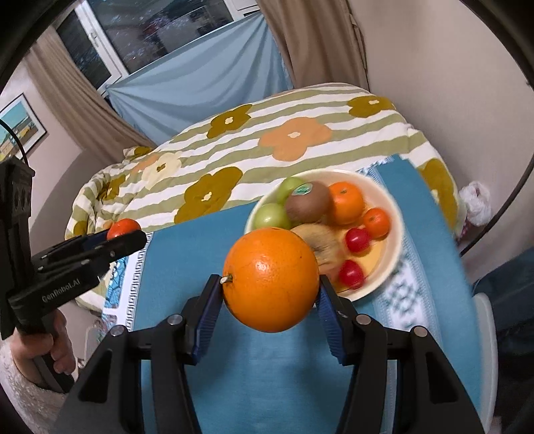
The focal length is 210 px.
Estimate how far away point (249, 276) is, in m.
0.097
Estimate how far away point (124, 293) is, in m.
0.333
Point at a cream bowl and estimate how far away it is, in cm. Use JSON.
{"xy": [394, 207], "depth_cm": 22.0}
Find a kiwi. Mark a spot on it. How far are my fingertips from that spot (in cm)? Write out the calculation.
Where the fingertips would meet: at (269, 284), depth ≈ 12.9 cm
Kiwi: at (309, 202), depth ≈ 21.2 cm
Forward = object depth − fingertip depth = 21.2 − 12.9 = 8.3 cm
Right of the fingertips ≈ 4.3 cm
Down from the fingertips ≈ -6.4 cm
Straight-line distance = √(forward² + right² + down²) = √(8.3² + 4.3² + (-6.4)²) = 11.3 cm
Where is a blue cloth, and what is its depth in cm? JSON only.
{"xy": [267, 384], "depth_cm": 18.5}
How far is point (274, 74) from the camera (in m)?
1.145
